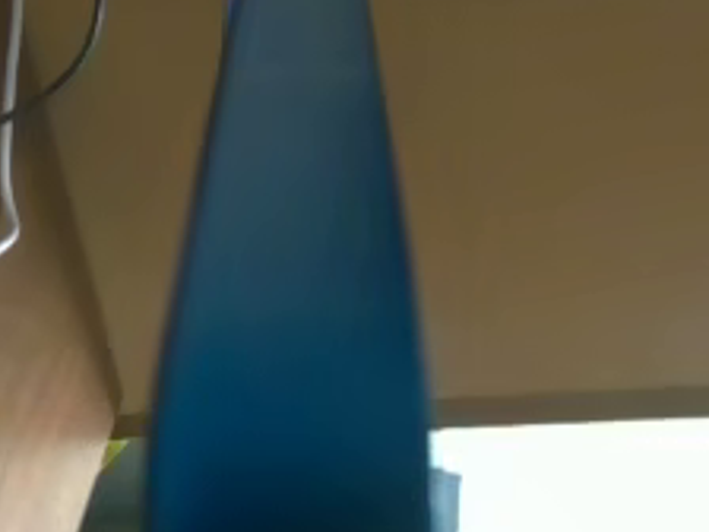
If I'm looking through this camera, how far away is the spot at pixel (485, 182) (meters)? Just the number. 0.925
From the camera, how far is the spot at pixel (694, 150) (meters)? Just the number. 0.895
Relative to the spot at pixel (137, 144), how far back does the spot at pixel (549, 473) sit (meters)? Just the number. 2.177
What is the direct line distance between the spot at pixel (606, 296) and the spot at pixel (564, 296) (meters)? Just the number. 0.038
